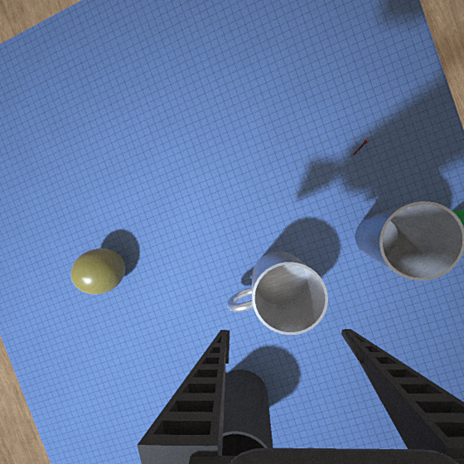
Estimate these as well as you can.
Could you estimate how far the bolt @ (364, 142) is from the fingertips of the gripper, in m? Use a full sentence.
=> Measured from the fingertips, the bolt @ (364, 142) is 0.284m away.
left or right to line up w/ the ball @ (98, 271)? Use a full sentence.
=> With the gripper as reference, the ball @ (98, 271) sits to the left.
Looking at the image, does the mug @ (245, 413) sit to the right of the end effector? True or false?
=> False.
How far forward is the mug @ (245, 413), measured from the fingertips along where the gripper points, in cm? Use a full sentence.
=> For the fingertips to be even with the mug @ (245, 413), the arm must advance 5.8cm.
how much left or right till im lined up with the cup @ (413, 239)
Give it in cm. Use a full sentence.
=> Measured sideways from the fingers, the position of the cup @ (413, 239) is 19.7cm to the right.
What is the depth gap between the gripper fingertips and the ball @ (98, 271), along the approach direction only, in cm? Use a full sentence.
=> Moving straight along its axis, the tool tip reaches the level of the ball @ (98, 271) after 12.2cm.
